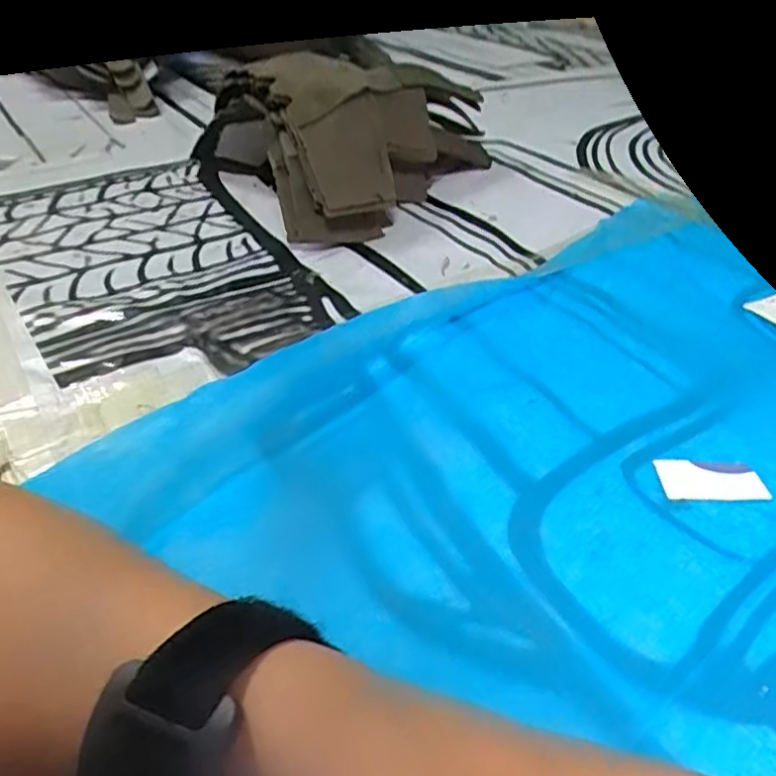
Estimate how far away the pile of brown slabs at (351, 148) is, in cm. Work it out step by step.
Edges: (215, 102), (481, 102)
Physical size ≈ 20.8 cm
Size in pixels = 481 − 215 = 266 px
Focal length ≈ 660 px
Distance = focal length × physical size ÷ size in pixels = 660 × 20.8 ÷ 266 = 51.6 cm
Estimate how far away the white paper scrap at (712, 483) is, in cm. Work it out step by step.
Edges: (658, 480), (763, 482)
Physical size ≈ 4.6 cm
Size in pixels = √((763 − 658)² + (482 − 480)²) = 105 px
Distance = focal length × physical size ÷ size in pixels = 660 × 4.6 ÷ 105 = 28.9 cm
